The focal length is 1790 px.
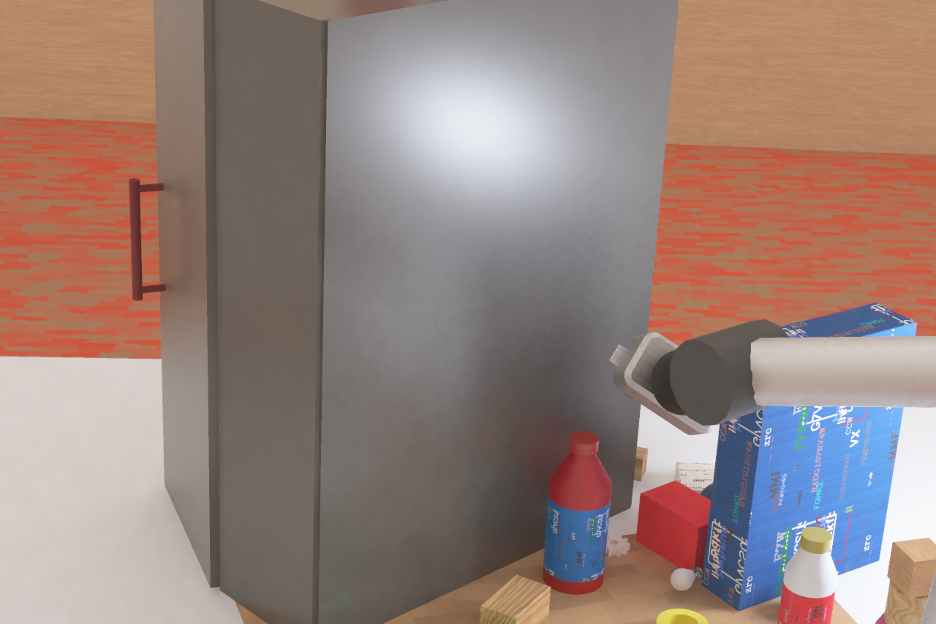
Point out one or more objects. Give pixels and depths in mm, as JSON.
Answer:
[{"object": "box", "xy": [674, 524], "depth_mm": 1937}, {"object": "bulb", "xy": [684, 578], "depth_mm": 1892}]

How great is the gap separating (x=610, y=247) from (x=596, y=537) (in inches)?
11.99

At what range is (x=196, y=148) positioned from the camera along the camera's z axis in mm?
1709

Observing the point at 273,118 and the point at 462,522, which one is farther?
the point at 462,522

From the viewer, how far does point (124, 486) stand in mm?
2055

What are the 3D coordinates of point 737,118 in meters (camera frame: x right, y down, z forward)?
(0.814, -0.585, 5.405)

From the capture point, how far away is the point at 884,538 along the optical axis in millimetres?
2027

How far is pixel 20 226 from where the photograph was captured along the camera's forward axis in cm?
454.6

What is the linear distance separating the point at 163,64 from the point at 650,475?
76.4 centimetres

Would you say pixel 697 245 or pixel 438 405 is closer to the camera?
pixel 438 405

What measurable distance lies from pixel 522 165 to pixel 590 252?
0.161 meters

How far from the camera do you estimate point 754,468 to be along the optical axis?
1.807 meters

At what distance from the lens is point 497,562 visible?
1.921 metres

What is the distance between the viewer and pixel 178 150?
5.880 feet

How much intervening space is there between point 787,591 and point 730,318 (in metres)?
2.477

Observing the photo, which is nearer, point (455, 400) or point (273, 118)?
point (273, 118)

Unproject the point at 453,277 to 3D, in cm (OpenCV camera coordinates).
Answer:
(-1.4, -3.4, 172.7)

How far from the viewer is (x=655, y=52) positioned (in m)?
1.832
